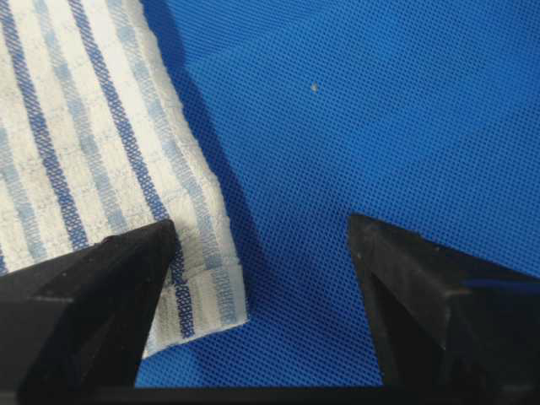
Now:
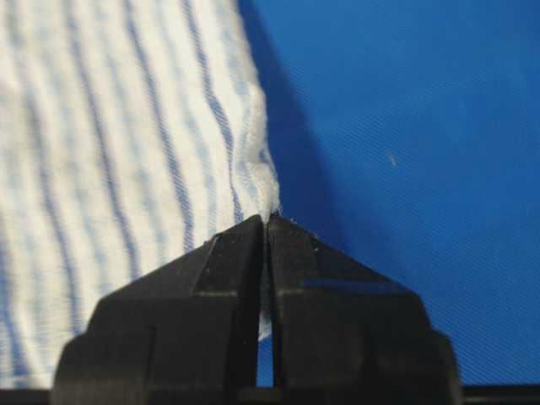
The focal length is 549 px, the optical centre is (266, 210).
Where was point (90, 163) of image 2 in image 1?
out of view
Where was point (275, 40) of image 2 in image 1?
out of view
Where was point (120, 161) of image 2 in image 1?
out of view
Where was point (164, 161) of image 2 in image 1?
[21, 118]
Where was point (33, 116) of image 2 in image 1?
out of view
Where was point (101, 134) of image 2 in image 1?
out of view
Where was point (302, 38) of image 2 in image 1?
out of view
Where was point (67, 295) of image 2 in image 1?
out of view
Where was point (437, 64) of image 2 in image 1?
out of view
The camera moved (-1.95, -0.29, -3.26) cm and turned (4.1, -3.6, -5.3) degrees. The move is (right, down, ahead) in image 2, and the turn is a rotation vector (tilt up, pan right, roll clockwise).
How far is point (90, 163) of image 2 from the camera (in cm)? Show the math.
In image 1: out of view, so can't triangulate
Depth by eye ~ 18.9 cm
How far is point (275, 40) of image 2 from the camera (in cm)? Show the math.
In image 1: out of view, so can't triangulate
Depth by eye ~ 22.4 cm
